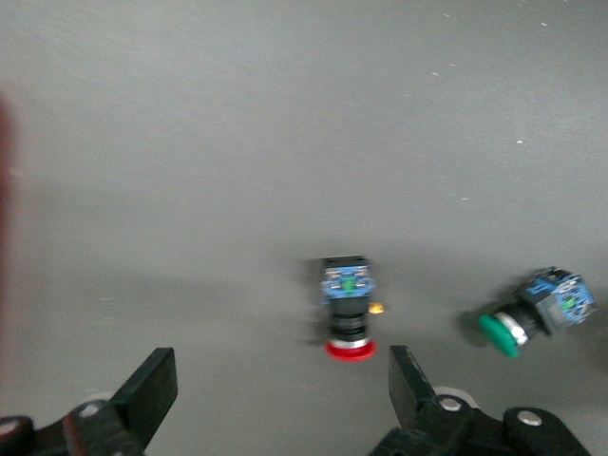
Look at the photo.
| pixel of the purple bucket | Not in view |
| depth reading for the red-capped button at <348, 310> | 11 in |
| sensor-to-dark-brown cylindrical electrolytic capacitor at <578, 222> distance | No dark-brown cylindrical electrolytic capacitor in view |
